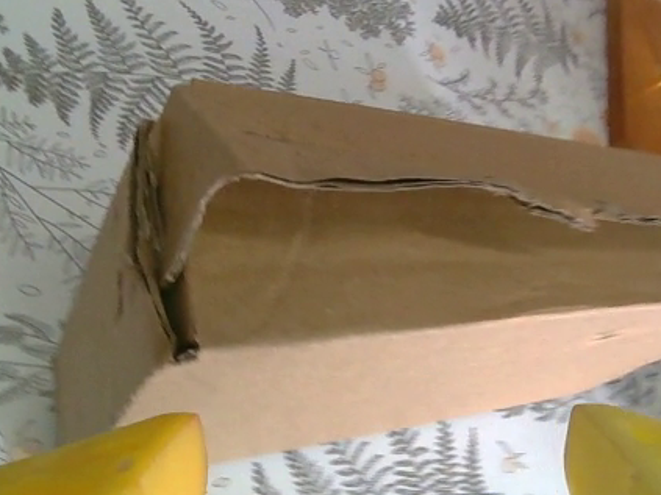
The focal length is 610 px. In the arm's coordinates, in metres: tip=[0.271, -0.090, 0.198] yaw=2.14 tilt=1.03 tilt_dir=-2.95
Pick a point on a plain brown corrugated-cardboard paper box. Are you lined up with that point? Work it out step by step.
Plain brown corrugated-cardboard paper box: pixel (316, 270)
Going straight down, the gripper lands at: (137, 491)
Offset right in the picture ≈ -0.003 m
Offset up in the picture ≈ 0.035 m
Picture right, in the arm's axes = (cos(yaw), sin(yaw)) = (cos(2.14), sin(2.14)) = (-0.539, 0.842)
Picture up, in the arm's axes = (-sin(yaw), cos(yaw)) = (-0.842, -0.539)
Move = offset right × picture right + offset up × picture up = -0.003 × (-0.539, 0.842) + 0.035 × (-0.842, -0.539) = (-0.028, -0.021) m
Goal = tip + move = (0.271, -0.090) + (-0.028, -0.021) = (0.243, -0.111) m
Length of the move = √((-0.028)² + (-0.021)²) = 0.035 m
Lined up (within 0.02 m)? 0.035 ≥ 0.02, so no
